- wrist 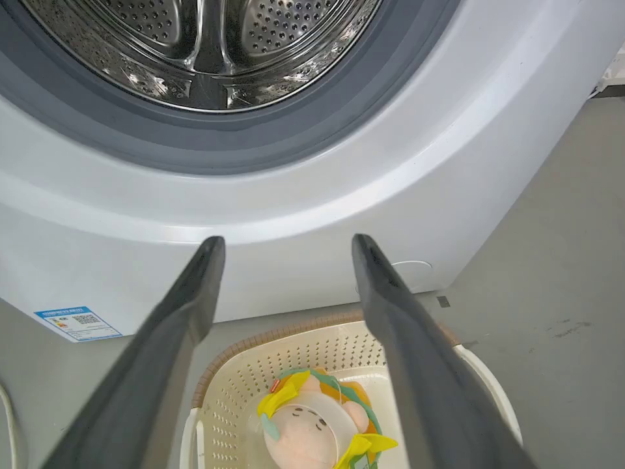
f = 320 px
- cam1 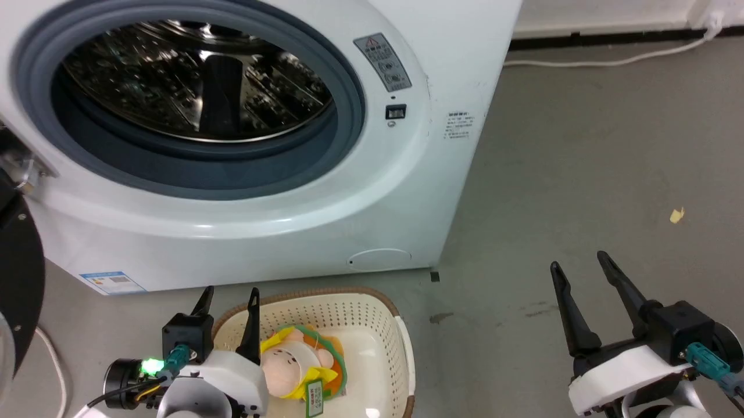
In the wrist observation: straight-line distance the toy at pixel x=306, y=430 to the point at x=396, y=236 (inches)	8.9
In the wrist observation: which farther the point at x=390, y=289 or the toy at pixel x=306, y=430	toy at pixel x=306, y=430
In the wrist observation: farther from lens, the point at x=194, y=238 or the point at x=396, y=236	point at x=396, y=236
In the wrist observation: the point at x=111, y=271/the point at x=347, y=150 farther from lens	point at x=111, y=271
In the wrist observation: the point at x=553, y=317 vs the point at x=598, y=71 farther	point at x=553, y=317
